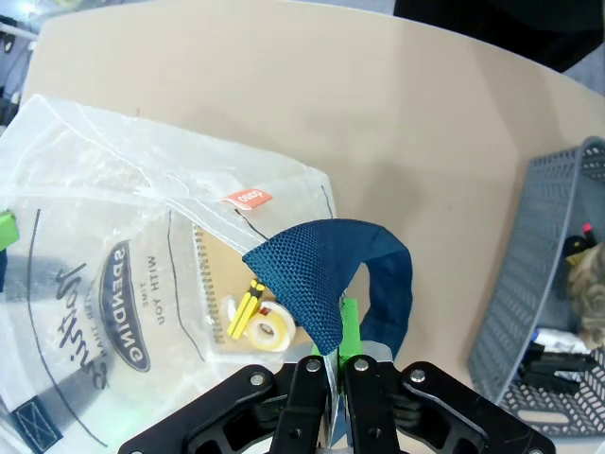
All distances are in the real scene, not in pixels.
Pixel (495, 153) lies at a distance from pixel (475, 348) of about 0.229 m.
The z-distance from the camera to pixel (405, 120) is 0.369 m.
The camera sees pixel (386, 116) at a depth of 0.374 m.
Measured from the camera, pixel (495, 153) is 0.343 m away.
